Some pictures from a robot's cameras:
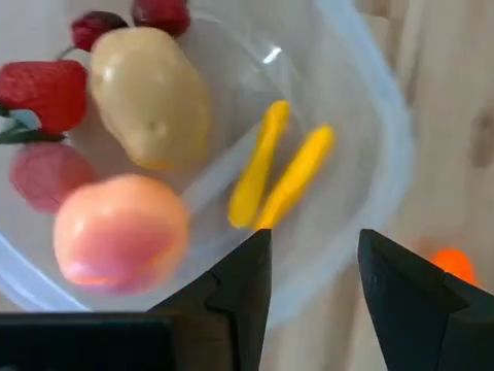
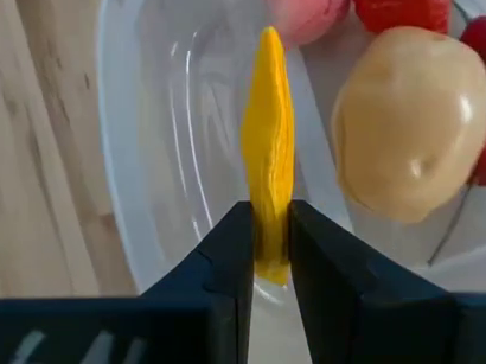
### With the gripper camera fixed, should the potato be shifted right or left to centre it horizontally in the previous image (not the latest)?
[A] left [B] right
B

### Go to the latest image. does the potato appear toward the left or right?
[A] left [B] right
B

